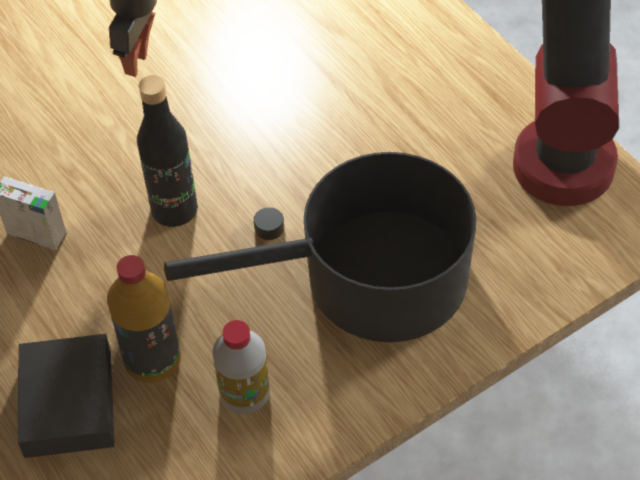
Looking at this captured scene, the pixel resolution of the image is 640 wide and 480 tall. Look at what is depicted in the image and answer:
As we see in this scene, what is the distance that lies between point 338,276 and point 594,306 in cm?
32.6

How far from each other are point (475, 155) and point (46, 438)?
0.660m

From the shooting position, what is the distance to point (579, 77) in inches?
63.96

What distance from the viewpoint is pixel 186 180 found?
1.722 metres

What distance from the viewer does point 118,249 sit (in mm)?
1759

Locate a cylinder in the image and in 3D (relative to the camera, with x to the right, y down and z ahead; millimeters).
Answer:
(268,223), at (-64, -20, 1751)

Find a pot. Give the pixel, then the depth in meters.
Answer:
[375,244], 1.747 meters

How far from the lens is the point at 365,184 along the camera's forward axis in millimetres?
1728

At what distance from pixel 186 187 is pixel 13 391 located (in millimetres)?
321

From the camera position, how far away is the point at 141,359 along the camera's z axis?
1.602 meters

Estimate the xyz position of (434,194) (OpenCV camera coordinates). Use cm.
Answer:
(13.9, -5.5, 171.9)

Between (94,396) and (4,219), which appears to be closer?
(94,396)

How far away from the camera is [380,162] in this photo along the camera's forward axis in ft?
5.579

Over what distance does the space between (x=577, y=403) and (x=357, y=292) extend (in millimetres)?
1174

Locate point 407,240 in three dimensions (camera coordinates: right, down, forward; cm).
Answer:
(10.8, 0.1, 174.9)

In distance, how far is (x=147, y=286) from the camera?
1.530 meters

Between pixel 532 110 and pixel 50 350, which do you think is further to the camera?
pixel 532 110

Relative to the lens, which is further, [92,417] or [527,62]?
[527,62]

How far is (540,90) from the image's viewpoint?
1.674 m
